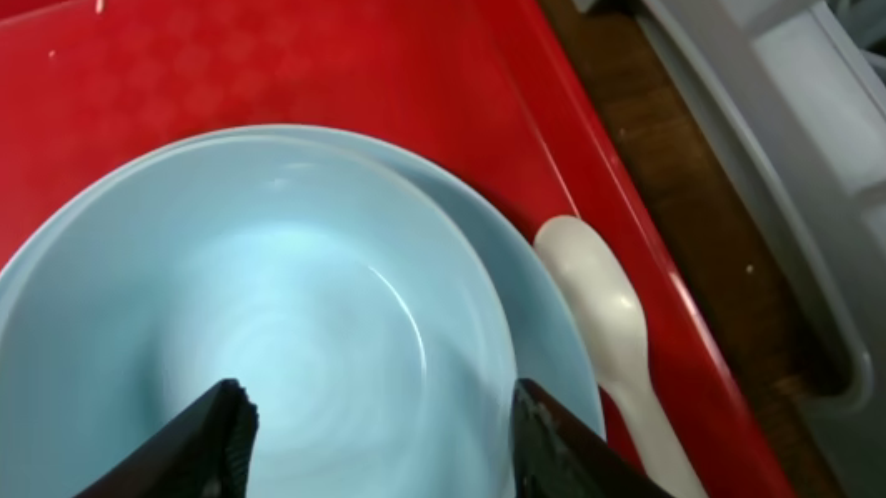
From the camera, how far is the light blue plate at (550,350)? Maybe 155 mm.
Can you see if the light blue plate at (550,350) is left of the fingertips? Answer yes or no. No.
